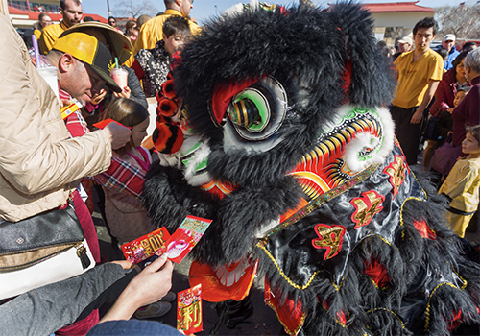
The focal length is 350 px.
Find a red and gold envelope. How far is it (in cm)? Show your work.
Position in the image: (146, 246)
Edges: (125, 256), (169, 233)
Apparent span = sqrt((169 - 125)**2 + (256 - 233)**2) = 50 px
Physical span ~ 14.0 cm
Distance = focal length * physical span / apparent span = 350 * 14.0 / 50 = 98.0 cm
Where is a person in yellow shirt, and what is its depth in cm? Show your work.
Position in the image: (416, 86)
Edges: (408, 163), (427, 17)
Apparent span = sqrt((427 - 408)**2 + (163 - 17)**2) = 147 px
Physical span ~ 117.9 cm
Distance = focal length * physical span / apparent span = 350 * 117.9 / 147 = 280.7 cm
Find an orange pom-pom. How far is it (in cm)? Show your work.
Position in the image: (167, 138)
Edges: (153, 133), (182, 143)
Apparent span = sqrt((182 - 153)**2 + (143 - 133)**2) = 31 px
Physical span ~ 8.7 cm
Distance = focal length * physical span / apparent span = 350 * 8.7 / 31 = 98.2 cm
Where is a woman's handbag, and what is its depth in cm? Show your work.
Position in the image: (445, 157)
Edges: (436, 170), (458, 146)
Apparent span = sqrt((458 - 436)**2 + (170 - 146)**2) = 33 px
Physical span ~ 19.7 cm
Distance = focal length * physical span / apparent span = 350 * 19.7 / 33 = 208.9 cm
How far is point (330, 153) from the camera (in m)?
0.89
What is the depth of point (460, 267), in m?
1.07
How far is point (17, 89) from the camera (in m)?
0.77
